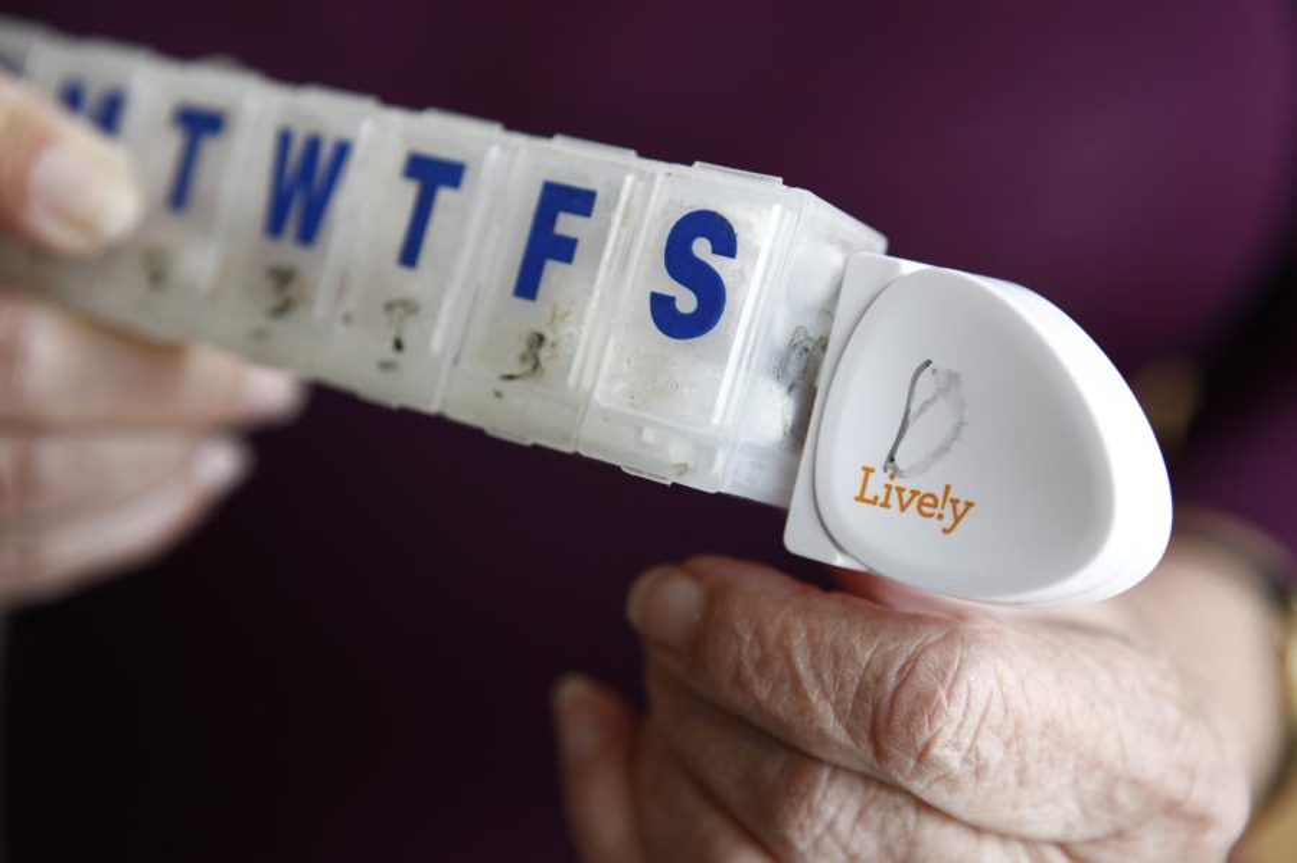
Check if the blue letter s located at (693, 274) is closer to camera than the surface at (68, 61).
yes
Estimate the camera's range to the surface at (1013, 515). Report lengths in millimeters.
That's 185 mm.
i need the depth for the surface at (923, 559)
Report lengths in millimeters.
Somewhere near 188 mm.
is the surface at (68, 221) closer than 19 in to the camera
yes
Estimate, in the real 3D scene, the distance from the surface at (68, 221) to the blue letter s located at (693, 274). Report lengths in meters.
Approximately 0.113 m.
